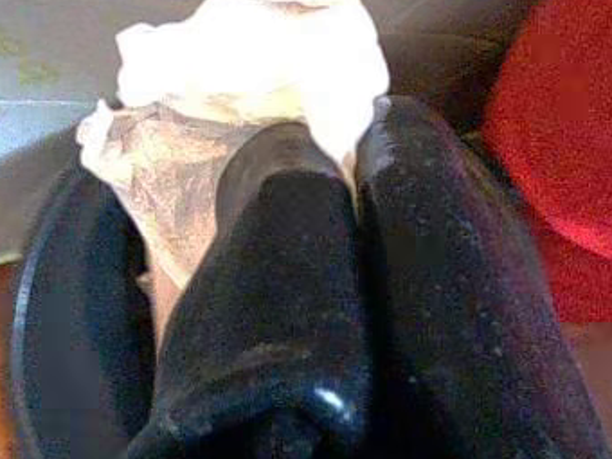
nearest pick (the crumpled white paper at <249, 65>, the spot at pixel <521, 150>) = the crumpled white paper at <249, 65>
depth reading for the spot at pixel <62, 256> = 43.0 centimetres
foreground pick, the spot at pixel <33, 305> vs the spot at pixel <265, 62> = the spot at pixel <265, 62>
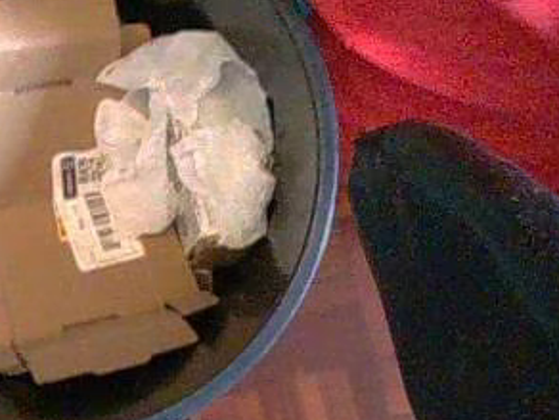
nearest pick (the spot at pixel <504, 94>, the spot at pixel <190, 317>) = the spot at pixel <504, 94>
depth reading for the spot at pixel <134, 0> = 49.1 centimetres
foreground pick, the spot at pixel <500, 359> vs the spot at pixel <535, 81> = the spot at pixel <500, 359>
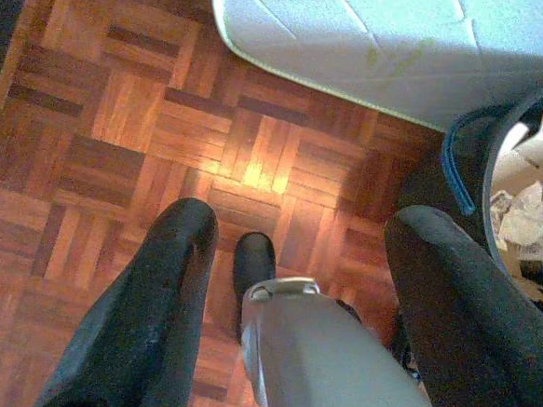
nearest pick (the spot at pixel <438, 371>, the spot at pixel <88, 264>) = the spot at pixel <438, 371>
depth reading for the spot at pixel <223, 361> = 63.6 centimetres
foreground pick, the spot at pixel <526, 127> vs the spot at pixel <296, 151> = the spot at pixel <526, 127>
